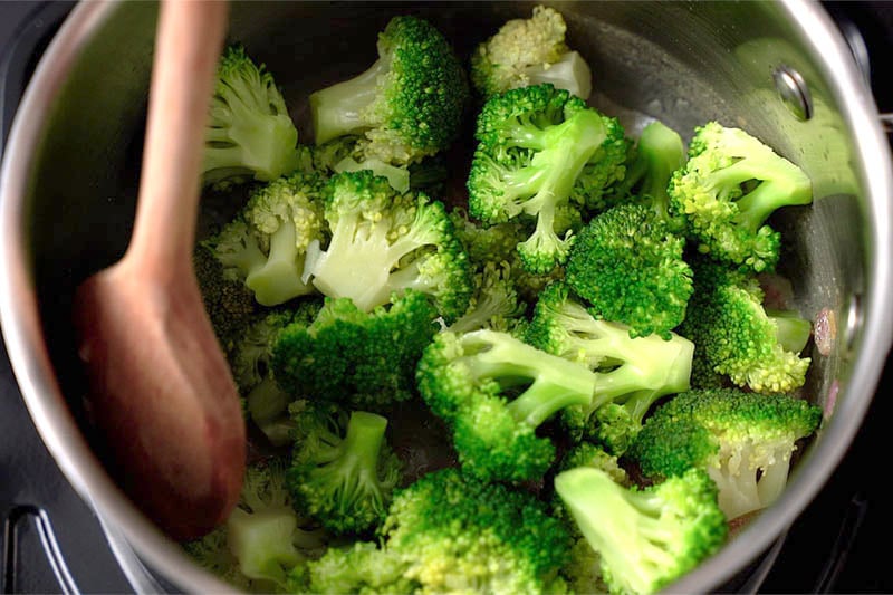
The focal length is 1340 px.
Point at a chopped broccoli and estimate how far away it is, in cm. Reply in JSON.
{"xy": [727, 442], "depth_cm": 32.7}
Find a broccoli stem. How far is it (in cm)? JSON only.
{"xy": [345, 104], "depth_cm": 36.0}
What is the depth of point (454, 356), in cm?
32.3
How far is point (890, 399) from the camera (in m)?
0.350
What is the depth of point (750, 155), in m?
0.344
